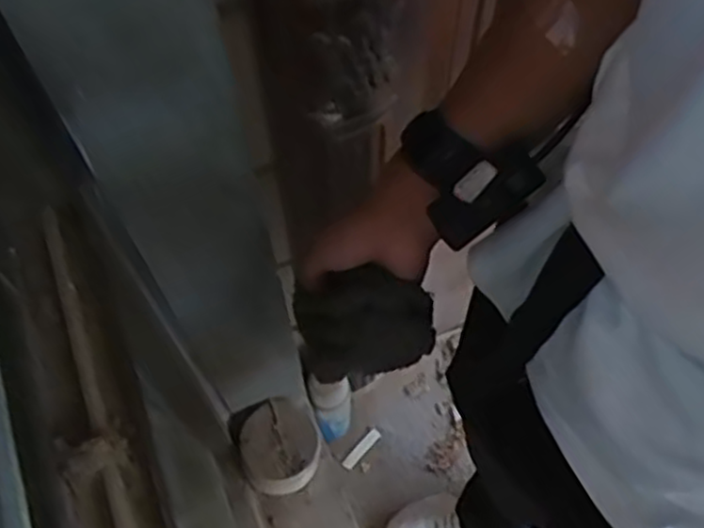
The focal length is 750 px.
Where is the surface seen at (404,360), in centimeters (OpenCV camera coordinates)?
(4.0, 7.5, 57.2)

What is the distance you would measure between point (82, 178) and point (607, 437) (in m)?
0.35

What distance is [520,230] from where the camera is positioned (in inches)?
18.94

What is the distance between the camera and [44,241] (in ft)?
1.53

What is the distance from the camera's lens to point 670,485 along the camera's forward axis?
1.337ft

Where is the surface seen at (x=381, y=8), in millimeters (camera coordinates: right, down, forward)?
(22, -190, 560)

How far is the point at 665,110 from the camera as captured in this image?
304 millimetres

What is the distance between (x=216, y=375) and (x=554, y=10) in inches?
22.74

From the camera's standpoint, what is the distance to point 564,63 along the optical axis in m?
0.45

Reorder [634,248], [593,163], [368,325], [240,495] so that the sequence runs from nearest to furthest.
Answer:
[634,248]
[593,163]
[368,325]
[240,495]

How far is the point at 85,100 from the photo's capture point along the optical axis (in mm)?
414

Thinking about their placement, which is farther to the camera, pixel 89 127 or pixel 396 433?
pixel 396 433

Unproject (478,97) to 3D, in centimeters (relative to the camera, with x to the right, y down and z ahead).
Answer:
(8.1, -10.6, 47.5)

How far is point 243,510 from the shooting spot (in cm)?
96.0

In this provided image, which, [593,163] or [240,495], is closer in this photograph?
[593,163]

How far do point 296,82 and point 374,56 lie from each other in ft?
0.22

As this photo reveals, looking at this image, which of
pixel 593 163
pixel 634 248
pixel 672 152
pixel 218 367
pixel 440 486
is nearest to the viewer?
pixel 672 152

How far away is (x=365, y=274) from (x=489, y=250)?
3.71 inches

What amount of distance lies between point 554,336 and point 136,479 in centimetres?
25.6

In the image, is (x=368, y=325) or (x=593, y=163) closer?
(x=593, y=163)

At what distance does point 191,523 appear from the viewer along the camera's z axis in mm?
928

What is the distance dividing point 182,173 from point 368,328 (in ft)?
0.57

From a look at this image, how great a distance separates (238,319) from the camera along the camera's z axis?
73.6 cm
